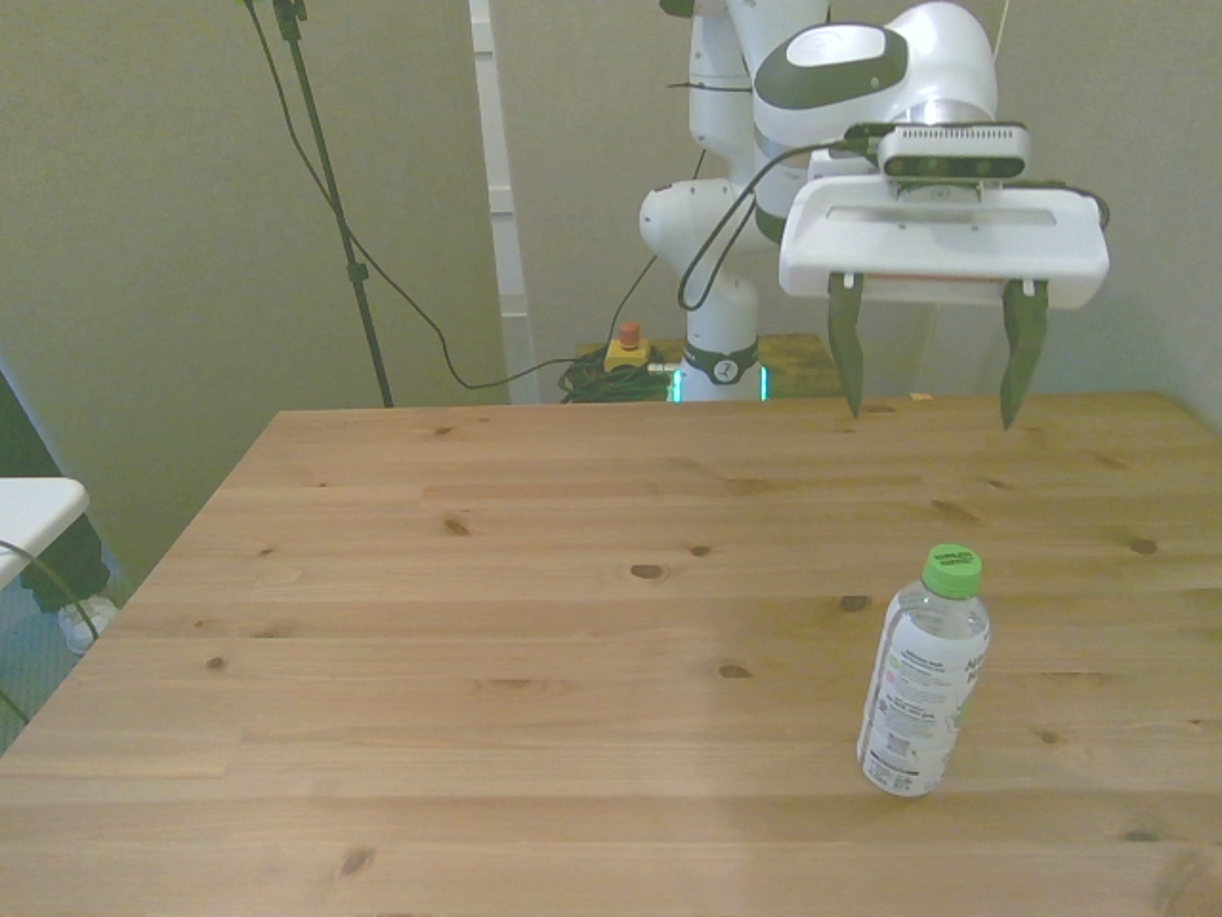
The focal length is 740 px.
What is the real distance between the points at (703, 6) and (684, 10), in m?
0.022
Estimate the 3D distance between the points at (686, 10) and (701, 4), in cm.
2.0
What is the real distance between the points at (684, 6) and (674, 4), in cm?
1.1
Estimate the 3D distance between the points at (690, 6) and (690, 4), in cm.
0.3
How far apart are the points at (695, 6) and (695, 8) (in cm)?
0.5
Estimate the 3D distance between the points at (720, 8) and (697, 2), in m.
0.029
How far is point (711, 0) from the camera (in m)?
0.841
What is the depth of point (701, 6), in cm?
85.1
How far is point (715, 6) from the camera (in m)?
0.850
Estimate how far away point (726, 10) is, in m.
0.859
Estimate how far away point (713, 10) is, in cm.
86.0
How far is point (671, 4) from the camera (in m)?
0.852
